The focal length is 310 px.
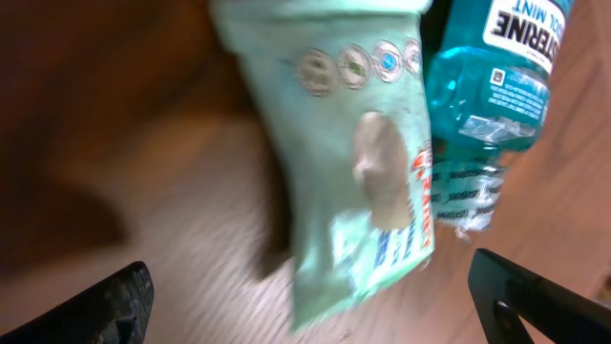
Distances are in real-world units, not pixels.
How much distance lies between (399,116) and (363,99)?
0.056ft

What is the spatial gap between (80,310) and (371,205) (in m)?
0.09

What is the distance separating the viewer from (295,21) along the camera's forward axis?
0.341 feet

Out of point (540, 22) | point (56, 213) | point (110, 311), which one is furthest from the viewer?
point (540, 22)

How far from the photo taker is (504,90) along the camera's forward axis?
0.444 feet

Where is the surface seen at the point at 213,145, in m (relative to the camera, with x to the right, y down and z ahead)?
(-0.035, -0.010, 0.121)

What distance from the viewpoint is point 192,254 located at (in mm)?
125

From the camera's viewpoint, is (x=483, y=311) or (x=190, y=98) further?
(x=190, y=98)

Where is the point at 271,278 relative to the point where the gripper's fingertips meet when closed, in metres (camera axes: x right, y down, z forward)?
(-0.014, 0.015, 0.049)

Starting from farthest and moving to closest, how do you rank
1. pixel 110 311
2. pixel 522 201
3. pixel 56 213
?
pixel 522 201 > pixel 56 213 > pixel 110 311

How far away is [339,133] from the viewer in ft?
0.36

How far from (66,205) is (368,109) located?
10.8 cm

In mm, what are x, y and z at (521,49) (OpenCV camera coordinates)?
(96, -53, 135)

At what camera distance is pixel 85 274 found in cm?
10.9

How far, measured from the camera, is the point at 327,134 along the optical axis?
10.8 cm

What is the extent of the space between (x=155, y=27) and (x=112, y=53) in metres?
0.02

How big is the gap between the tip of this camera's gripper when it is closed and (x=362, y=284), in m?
0.04

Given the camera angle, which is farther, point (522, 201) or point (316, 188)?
point (522, 201)

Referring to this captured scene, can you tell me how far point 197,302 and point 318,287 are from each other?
0.05m

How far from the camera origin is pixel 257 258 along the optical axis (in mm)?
139

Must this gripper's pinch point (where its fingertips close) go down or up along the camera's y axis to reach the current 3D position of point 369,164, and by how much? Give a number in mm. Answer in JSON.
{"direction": "up", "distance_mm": 37}

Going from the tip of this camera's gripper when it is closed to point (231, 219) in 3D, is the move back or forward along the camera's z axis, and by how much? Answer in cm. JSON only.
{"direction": "forward", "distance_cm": 3.5}

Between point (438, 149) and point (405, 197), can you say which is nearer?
point (405, 197)

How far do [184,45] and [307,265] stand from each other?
92mm

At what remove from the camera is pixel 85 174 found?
0.338 feet

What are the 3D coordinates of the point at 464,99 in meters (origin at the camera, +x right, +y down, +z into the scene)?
(0.073, -0.032, 0.139)

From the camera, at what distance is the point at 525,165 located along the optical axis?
0.23 metres
